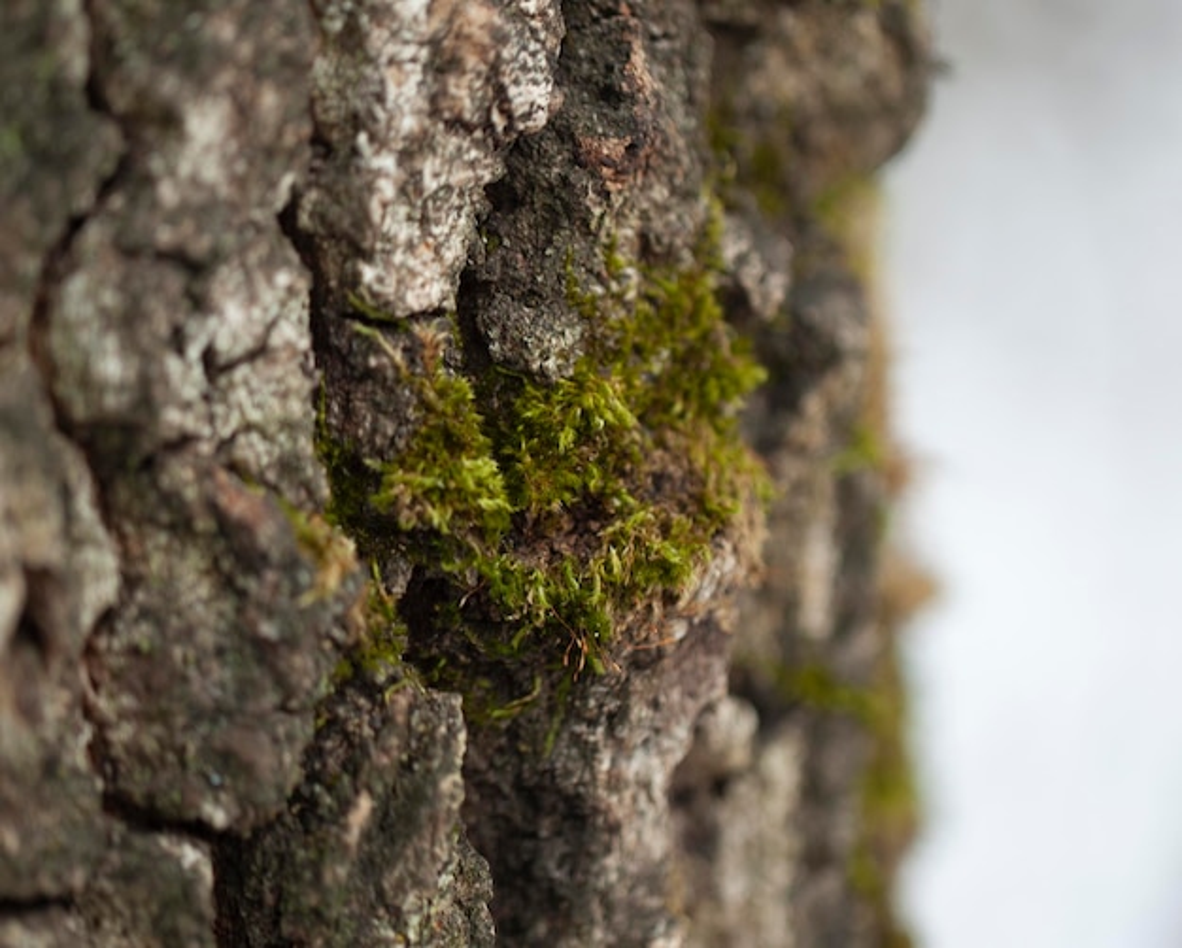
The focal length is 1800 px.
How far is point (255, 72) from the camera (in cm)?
22.1
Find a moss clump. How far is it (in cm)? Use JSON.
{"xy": [571, 471], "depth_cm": 25.6}
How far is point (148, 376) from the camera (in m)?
0.220
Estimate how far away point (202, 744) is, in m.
0.231
